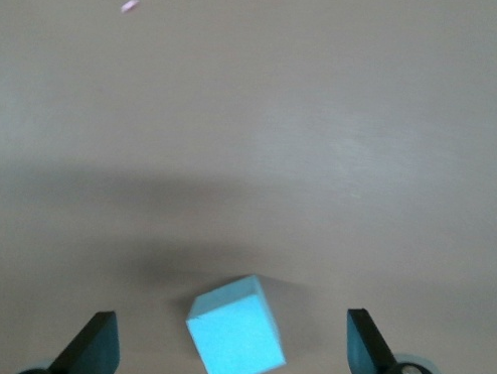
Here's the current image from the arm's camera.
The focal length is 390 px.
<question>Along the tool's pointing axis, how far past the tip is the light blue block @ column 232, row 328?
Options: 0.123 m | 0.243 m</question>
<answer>0.123 m</answer>
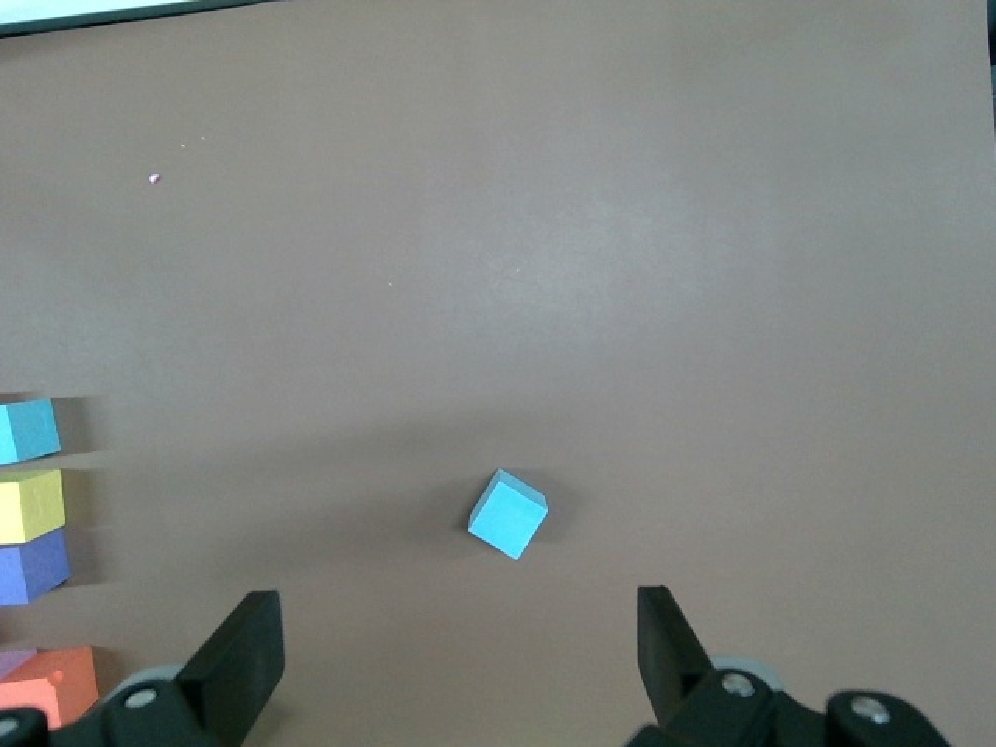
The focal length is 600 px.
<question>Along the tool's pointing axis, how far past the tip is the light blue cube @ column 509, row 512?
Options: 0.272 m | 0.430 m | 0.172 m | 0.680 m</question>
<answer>0.430 m</answer>
